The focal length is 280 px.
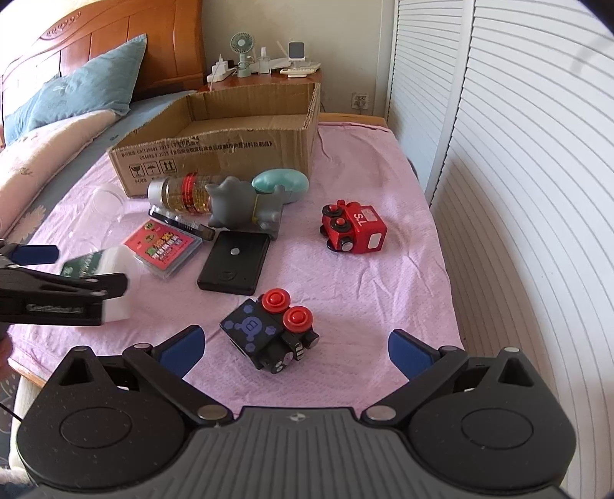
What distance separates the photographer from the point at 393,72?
3.345 ft

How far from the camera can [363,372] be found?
181 millimetres

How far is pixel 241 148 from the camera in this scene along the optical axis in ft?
0.907

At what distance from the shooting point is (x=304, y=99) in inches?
17.40

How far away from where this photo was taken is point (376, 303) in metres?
0.218

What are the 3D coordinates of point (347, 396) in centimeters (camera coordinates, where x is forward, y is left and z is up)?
(17.0, -3.2, -8.7)

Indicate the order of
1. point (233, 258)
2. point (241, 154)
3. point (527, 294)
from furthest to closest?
point (527, 294)
point (241, 154)
point (233, 258)

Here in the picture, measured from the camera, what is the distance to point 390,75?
1.049 meters

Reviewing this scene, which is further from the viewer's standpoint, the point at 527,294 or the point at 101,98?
the point at 101,98

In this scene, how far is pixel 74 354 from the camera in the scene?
0.225ft

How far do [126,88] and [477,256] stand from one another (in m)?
1.284

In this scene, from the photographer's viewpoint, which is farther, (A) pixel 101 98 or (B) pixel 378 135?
(A) pixel 101 98

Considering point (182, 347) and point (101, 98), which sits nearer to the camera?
point (182, 347)

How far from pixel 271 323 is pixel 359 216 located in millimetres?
127

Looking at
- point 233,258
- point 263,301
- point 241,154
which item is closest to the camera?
point 263,301

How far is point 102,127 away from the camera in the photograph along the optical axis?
0.766m

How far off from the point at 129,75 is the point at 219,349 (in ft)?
3.997

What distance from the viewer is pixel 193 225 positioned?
257mm

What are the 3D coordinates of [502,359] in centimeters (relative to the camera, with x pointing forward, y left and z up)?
(7.0, -6.5, -3.0)

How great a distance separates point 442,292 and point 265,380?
15.9cm

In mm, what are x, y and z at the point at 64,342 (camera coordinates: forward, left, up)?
(195, 220, -74)

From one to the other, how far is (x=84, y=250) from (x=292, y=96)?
16.00 inches

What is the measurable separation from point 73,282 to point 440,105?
2.789 ft
